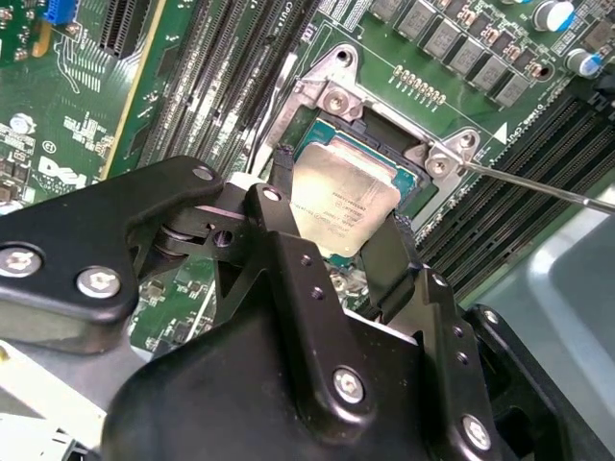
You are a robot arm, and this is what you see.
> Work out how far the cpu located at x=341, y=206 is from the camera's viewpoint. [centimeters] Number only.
14.9
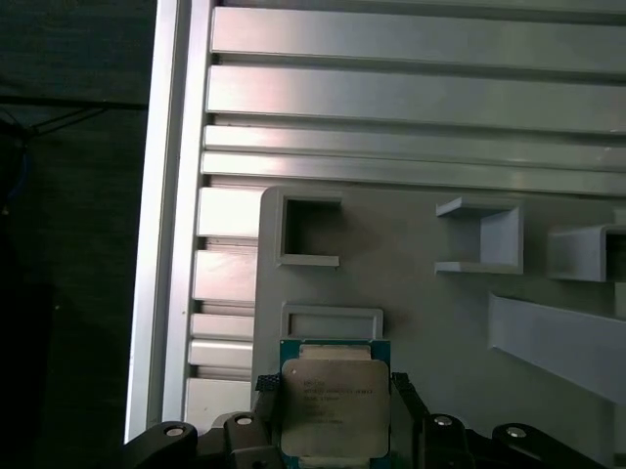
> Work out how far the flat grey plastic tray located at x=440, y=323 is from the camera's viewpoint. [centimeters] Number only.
23.3
